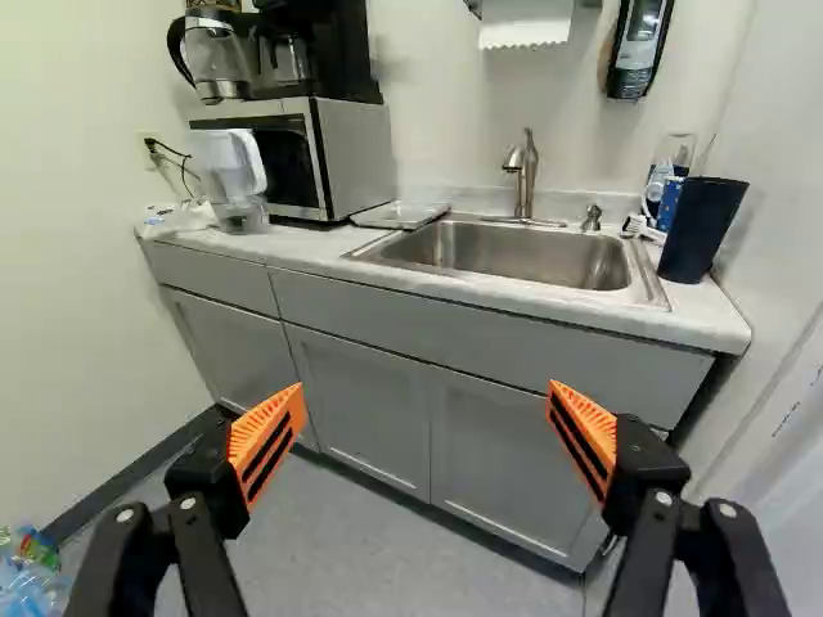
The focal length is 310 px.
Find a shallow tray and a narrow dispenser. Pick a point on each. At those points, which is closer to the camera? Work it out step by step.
Shallow tray: at (401, 214), depth ≈ 94.2 cm
Narrow dispenser: at (639, 44), depth ≈ 64.2 cm
Compare the depths: 64.2 < 94.2
Closer: narrow dispenser
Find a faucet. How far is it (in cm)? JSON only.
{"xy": [524, 180], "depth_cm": 82.7}
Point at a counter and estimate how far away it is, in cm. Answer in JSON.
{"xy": [706, 310], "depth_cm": 45.7}
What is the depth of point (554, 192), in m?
0.911
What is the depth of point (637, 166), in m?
0.822
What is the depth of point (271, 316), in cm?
81.0
